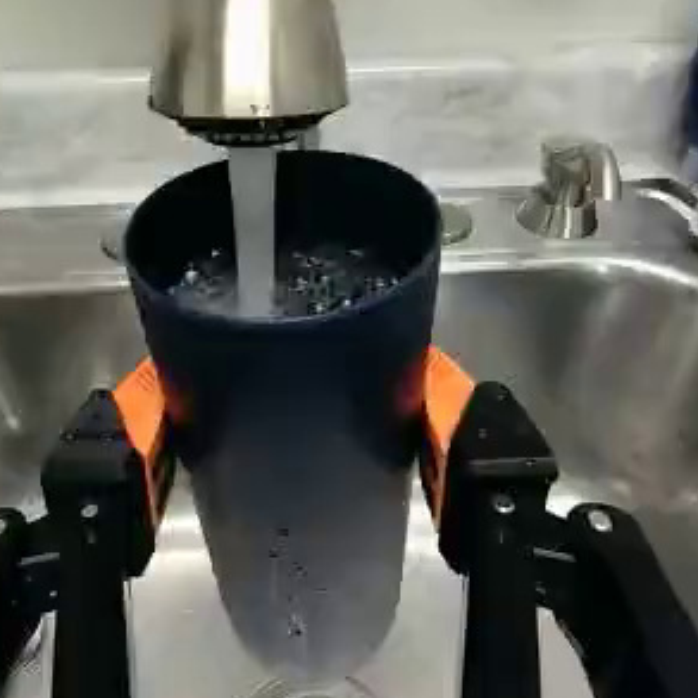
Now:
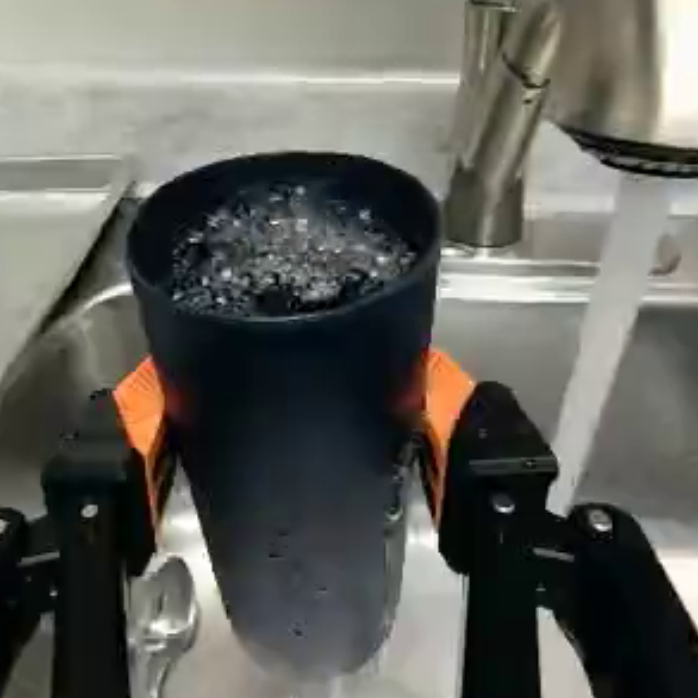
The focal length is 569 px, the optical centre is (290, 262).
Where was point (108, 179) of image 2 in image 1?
out of view
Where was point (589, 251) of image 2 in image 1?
hidden
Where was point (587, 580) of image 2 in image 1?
on the gripper
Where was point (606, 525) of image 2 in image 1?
on the gripper
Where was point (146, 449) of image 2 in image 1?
on the gripper
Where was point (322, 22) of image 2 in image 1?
[128, 22]
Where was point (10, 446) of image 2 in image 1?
out of view
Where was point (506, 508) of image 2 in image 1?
on the gripper
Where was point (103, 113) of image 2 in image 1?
out of view
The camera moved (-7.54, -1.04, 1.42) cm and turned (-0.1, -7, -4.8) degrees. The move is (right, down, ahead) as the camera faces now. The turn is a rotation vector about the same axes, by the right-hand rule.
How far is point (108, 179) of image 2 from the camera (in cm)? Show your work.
In image 1: out of view, so can't triangulate
Estimated depth ≈ 45.7 cm
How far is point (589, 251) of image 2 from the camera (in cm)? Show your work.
In image 1: hidden, so can't triangulate
Estimated depth ≈ 37.6 cm
